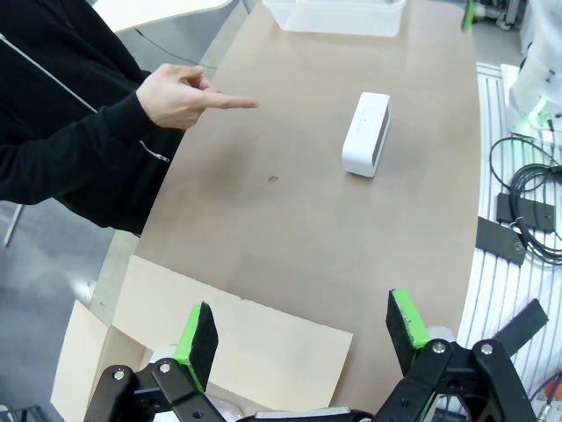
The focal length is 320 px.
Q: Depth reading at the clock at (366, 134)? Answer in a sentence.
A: I'd estimate 18.3 inches.
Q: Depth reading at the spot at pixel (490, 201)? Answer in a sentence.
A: I'd estimate 22.5 inches.
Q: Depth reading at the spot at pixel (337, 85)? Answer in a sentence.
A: I'd estimate 23.6 inches.
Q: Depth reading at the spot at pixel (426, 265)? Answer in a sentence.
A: I'd estimate 17.4 inches.
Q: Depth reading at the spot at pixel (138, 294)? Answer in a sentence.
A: I'd estimate 16.9 inches.
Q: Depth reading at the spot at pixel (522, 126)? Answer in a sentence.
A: I'd estimate 23.2 inches.
